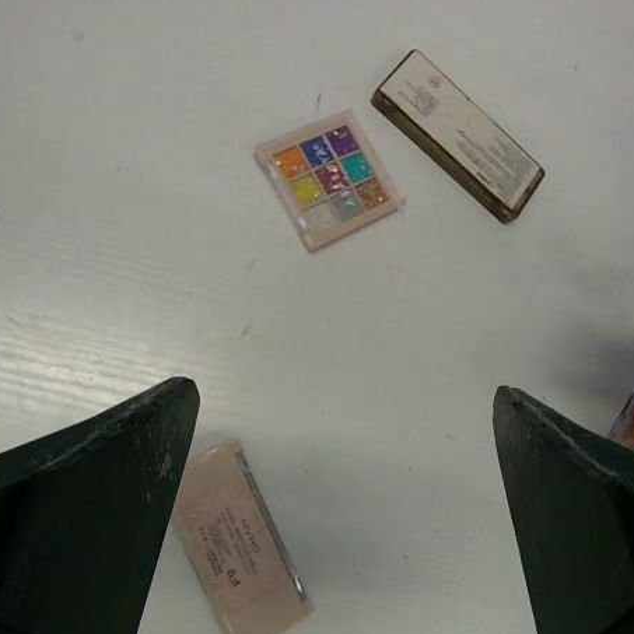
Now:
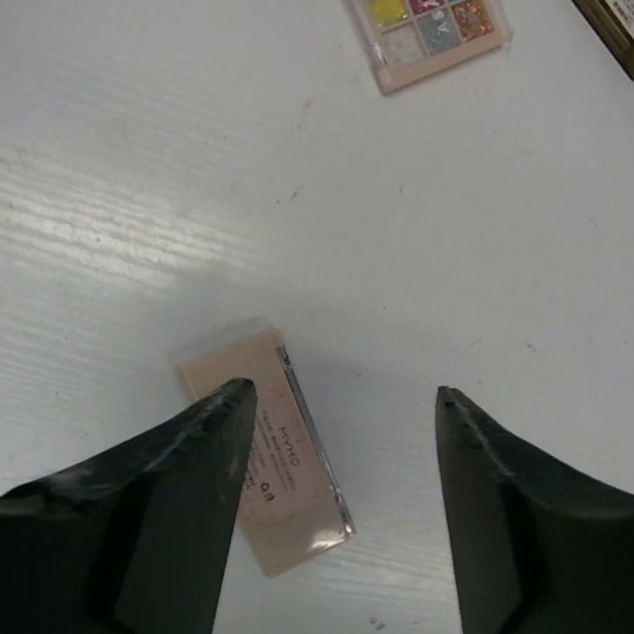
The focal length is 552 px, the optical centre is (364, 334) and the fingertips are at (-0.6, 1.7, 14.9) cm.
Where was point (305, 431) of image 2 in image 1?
[263, 523]
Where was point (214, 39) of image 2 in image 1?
[178, 224]
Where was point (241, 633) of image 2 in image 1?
out of view
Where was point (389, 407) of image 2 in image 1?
[334, 497]
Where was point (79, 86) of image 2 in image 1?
[77, 265]
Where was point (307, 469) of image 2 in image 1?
[267, 556]
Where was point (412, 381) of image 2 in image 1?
[351, 473]
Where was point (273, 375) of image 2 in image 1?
[234, 476]
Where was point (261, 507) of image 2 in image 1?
[228, 592]
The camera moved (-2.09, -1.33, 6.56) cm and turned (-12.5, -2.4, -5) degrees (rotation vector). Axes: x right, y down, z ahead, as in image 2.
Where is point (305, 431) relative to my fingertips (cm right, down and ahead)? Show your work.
In image 1: (263, 523)
Lens distortion: small
Without the rotation = (263, 523) rotated by (12.5, 2.4, 5) degrees = (281, 387)
Shift in y = 387 - 431 = -44 px
Pixels from centre = 387 - 334 = 53 px
Depth = (focal length × move down - pixels from centre × move ahead) / shift = (552 × (-1.33) - 53 × 6.56) / (-44) = (-734.16 - 347.68) / (-44) = -1081.84 / (-44) = 24.6 cm
Right of the camera = (x - centre x) × depth / focal length = (305 - 364) × 24.6 / 552 = -2.6 cm
Down from the camera = (y - centre y) × depth / focal length = (431 - 334) × 24.6 / 552 = 4.3 cm
From the fingertips = (right, down, depth) - fingertips = (-2.6, 4.3, 24.6) - (-0.6, 1.7, 14.9) = (-2.0, 2.6, 9.7) cm
Between the fingers? no
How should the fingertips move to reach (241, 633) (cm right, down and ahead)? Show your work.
In image 1: out of view, so can't triangulate
Depth by eye ≈ 25.3 cm
Right of the camera ≈ -5.7 cm
Down from the camera ≈ 13.9 cm
From the fingertips = (right, down, depth) - fingertips = (-5.7, 13.9, 25.3) - (-0.6, 1.7, 14.9) = (-5.1, 12.2, 10.4) cm
Between the fingers? no
